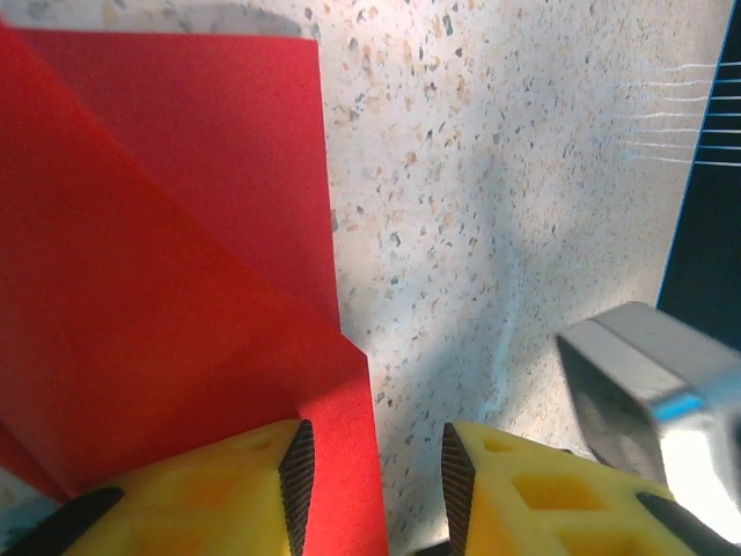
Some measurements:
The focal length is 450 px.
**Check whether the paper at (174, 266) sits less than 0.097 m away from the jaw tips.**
yep

